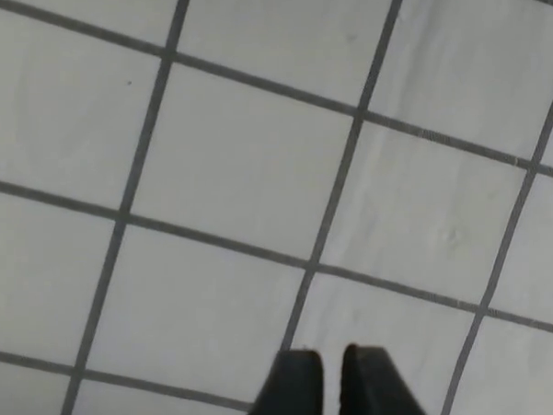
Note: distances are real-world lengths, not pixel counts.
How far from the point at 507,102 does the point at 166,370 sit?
0.380ft

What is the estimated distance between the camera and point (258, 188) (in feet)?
0.704

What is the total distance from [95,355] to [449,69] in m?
0.119

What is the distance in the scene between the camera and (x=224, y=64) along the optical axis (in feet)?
0.676

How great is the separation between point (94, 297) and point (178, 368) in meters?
0.030

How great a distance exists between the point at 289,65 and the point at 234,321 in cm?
7.0

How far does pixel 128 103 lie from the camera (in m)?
0.206

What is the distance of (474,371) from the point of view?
234 millimetres

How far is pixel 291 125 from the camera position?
0.211 metres

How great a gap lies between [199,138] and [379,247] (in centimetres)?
5.6

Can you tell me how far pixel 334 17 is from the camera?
0.208 m

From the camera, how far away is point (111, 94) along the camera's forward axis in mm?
205

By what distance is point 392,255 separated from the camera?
0.732 ft

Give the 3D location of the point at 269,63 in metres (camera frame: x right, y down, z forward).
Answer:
(-0.002, -0.036, 0.207)

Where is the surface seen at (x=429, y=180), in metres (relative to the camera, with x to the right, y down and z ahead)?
(0.041, -0.007, 0.219)

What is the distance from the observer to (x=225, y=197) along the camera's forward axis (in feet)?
0.704

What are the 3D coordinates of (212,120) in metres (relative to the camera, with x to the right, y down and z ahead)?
(-0.016, -0.022, 0.209)

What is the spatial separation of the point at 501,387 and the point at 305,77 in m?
0.105
